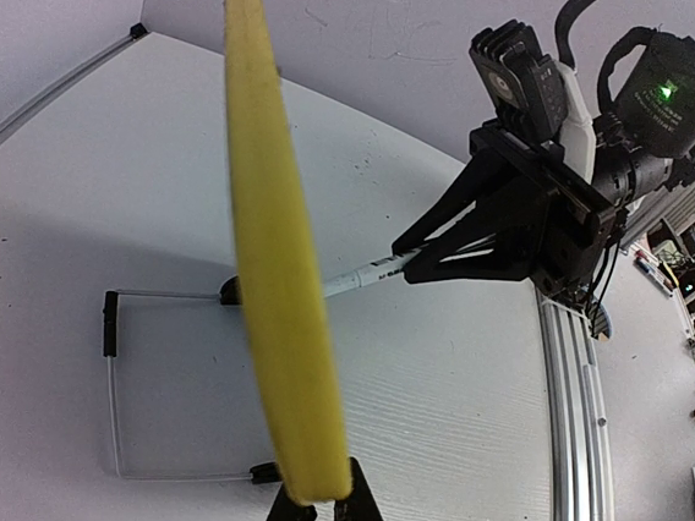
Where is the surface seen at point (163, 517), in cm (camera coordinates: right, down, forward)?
(-12.5, 17.9, 23.1)

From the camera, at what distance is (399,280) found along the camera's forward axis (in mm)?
456

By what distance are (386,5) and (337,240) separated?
14.87 inches

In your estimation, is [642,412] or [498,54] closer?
[498,54]

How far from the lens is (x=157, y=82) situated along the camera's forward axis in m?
0.502

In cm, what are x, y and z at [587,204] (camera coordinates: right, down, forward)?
(12.2, -2.8, 18.7)

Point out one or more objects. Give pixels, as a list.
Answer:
- clear flat panel (162,384)

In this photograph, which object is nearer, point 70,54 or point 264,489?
point 264,489

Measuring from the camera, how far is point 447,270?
0.219 metres

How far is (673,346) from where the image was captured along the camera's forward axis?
2.165 feet

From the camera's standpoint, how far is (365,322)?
1.321 feet

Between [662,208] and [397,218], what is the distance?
546 millimetres

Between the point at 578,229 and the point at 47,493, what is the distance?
371mm

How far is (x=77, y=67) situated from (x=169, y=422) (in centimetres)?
53.0

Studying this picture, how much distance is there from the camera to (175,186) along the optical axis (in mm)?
409

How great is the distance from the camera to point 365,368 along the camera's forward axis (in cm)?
37.2

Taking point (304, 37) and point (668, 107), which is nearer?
point (668, 107)

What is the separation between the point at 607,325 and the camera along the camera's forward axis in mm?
574
